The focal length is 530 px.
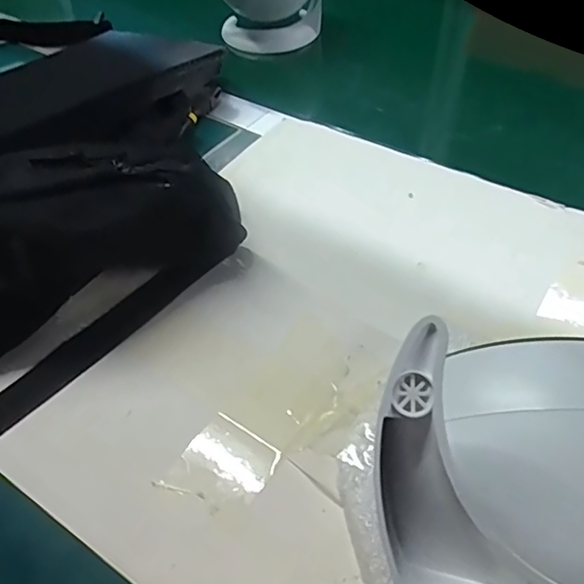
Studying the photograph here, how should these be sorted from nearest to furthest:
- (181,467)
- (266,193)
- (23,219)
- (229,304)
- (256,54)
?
1. (181,467)
2. (23,219)
3. (229,304)
4. (266,193)
5. (256,54)

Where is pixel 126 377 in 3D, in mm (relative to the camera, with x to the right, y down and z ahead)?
(-95, 49, 310)

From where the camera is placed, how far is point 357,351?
31.2 cm

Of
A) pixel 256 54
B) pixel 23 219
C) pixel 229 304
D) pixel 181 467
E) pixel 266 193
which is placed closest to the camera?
pixel 181 467

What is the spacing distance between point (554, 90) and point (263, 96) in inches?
12.96

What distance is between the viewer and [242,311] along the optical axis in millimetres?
341

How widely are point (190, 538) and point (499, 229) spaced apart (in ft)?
0.92

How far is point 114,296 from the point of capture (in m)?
0.35

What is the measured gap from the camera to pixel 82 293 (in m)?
0.35

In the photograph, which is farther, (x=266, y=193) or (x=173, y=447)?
(x=266, y=193)

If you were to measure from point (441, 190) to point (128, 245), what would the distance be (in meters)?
0.23

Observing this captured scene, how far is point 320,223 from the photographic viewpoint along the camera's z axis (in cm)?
39.4

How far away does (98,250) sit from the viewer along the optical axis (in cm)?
32.9

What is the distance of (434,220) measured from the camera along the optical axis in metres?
0.39

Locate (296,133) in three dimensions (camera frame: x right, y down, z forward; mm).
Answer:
(4, -139, 458)

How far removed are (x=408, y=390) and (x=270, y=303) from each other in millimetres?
206

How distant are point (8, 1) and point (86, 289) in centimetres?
72.7

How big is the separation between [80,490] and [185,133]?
0.30 m

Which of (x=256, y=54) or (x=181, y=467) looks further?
(x=256, y=54)

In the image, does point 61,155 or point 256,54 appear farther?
point 256,54

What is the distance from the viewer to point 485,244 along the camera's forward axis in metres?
0.37

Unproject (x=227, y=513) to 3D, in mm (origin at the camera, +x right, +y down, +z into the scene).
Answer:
(-31, 106, 260)

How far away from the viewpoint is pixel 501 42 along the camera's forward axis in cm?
66.9
